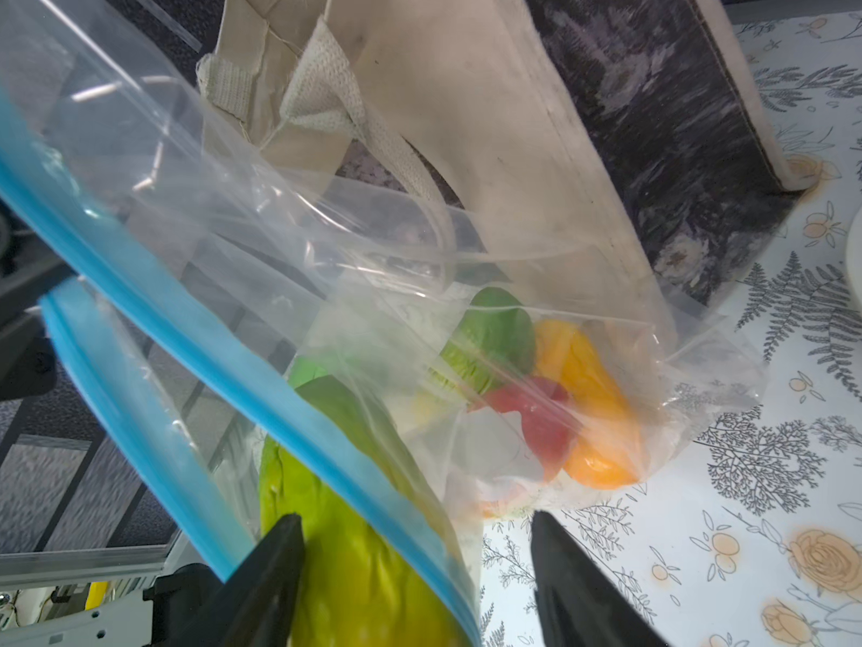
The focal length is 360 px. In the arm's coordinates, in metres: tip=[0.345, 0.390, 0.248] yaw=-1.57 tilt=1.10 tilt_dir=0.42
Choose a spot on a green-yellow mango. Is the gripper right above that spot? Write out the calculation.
Green-yellow mango: at (353, 559)
Spot straight below the gripper: (412, 532)
Error right in the image: about -0.002 m
Error up in the image: about -0.005 m
Image right, in the arm's axes = (cos(yaw), sin(yaw)) = (cos(-1.57), sin(-1.57)) = (0.001, -1.000)
Image up, in the arm's axes = (-sin(yaw), cos(yaw)) = (1.000, 0.001)
Move = error right * image right + error up * image up = -0.002 * (0.001, -1.000) + (-0.005) * (1.000, 0.001) = (-0.005, 0.002) m
New position = tip + move = (0.345, 0.390) + (-0.005, 0.002) = (0.340, 0.392) m
Distance to move = sqrt((-0.005)^2 + 0.002^2) = 0.005 m
Lined up (within 0.02 m)? 0.005 < 0.02, so yes
